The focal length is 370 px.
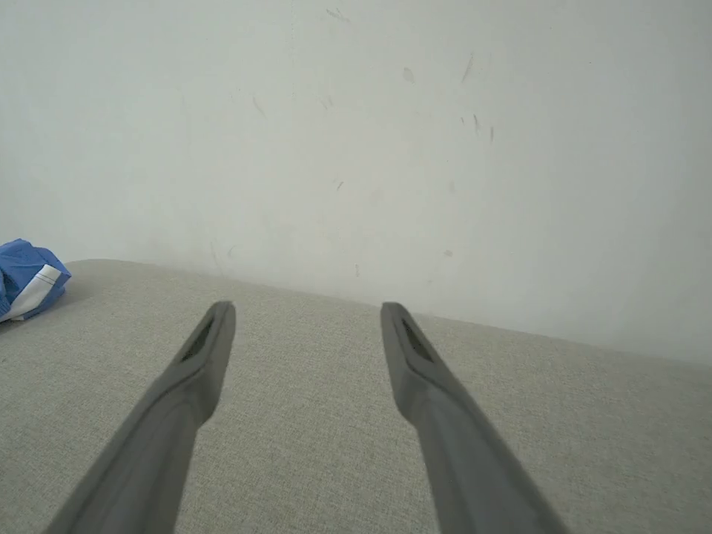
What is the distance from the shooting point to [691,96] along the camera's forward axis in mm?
366

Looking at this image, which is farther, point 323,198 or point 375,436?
point 323,198

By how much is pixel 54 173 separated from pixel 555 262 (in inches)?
34.82

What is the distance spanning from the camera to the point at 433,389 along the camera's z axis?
0.264 feet

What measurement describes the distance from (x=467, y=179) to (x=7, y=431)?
20.04 inches

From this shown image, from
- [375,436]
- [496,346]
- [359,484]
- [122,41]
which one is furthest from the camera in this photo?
[122,41]

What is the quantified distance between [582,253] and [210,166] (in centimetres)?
51.8

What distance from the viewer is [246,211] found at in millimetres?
568

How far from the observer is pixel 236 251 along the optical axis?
61.1cm

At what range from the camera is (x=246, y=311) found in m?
0.418

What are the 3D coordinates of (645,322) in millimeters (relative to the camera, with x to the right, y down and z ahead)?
(345, 66, 474)

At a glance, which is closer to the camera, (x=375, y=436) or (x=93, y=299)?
(x=375, y=436)

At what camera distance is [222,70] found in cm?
47.6

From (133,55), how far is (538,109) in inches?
21.61

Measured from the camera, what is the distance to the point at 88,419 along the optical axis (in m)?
0.260

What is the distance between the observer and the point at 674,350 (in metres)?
0.478

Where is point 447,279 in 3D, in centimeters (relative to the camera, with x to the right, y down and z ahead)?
(12.3, 1.9, 52.3)

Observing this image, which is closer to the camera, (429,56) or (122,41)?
(429,56)

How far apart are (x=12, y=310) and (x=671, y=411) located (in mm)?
655

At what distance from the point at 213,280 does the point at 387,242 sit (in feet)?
0.831

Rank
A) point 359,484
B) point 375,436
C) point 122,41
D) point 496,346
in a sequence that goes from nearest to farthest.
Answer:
point 359,484 < point 375,436 < point 496,346 < point 122,41

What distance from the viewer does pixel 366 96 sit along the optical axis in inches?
17.49

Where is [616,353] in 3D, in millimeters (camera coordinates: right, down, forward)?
(269, 90, 409)
